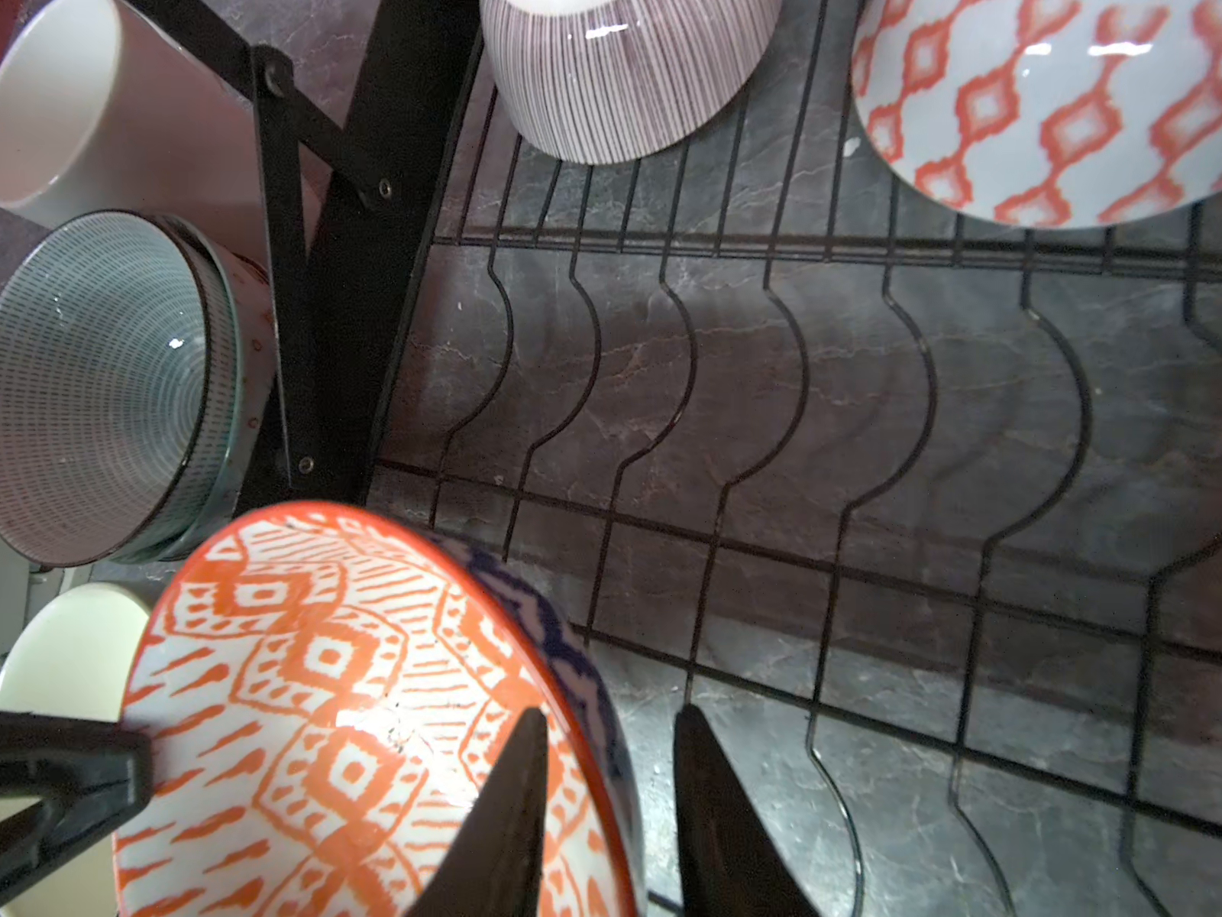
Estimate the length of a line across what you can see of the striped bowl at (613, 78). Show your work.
True size: about 8.9 cm
Edge pixels: (496, 82), (744, 82)
Size in the image = 744 - 496 = 248 px
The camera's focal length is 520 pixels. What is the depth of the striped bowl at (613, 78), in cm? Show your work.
Depth = focal length * true size / size in the image = 520 * 8.9 / 248 = 18.7 cm
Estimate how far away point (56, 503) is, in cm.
18.8
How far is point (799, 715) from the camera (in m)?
0.17
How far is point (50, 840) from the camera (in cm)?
10.1
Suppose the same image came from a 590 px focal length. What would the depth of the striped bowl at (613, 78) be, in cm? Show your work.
Depth = focal length * true size / size in the image = 590 * 8.9 / 248 = 21.2 cm
